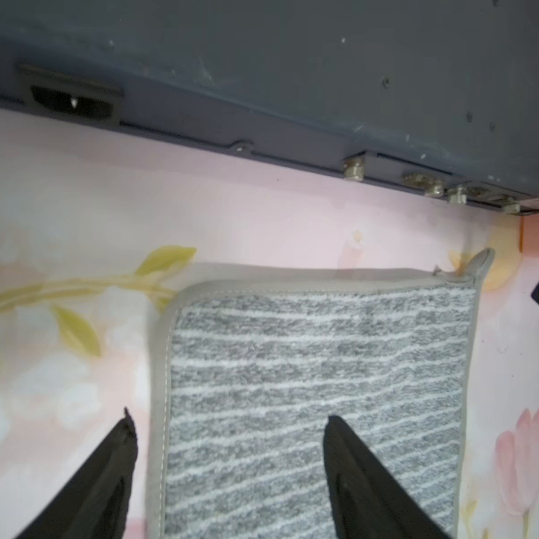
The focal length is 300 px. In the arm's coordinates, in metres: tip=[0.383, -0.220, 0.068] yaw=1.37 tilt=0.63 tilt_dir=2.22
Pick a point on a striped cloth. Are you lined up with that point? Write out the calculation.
Striped cloth: pixel (279, 360)
Where the gripper would land if lowered vertically: (181, 372)
Error right in the image ≈ 0.056 m
Error up in the image ≈ -0.002 m
Image right, in the arm's axes = (cos(yaw), sin(yaw)) = (cos(1.37), sin(1.37)) = (0.199, 0.980)
Image up, in the arm's axes = (-sin(yaw), cos(yaw)) = (-0.980, 0.199)
Move = error right × image right + error up × image up = 0.056 × (0.199, 0.980) + (-0.002) × (-0.980, 0.199) = (0.013, 0.054) m
New position = tip + move = (0.383, -0.220) + (0.013, 0.054) = (0.396, -0.166) m
Distance to move = √(0.013² + 0.054²) = 0.056 m
Lined up (within 0.02 m)? 0.056 ≥ 0.02, so no
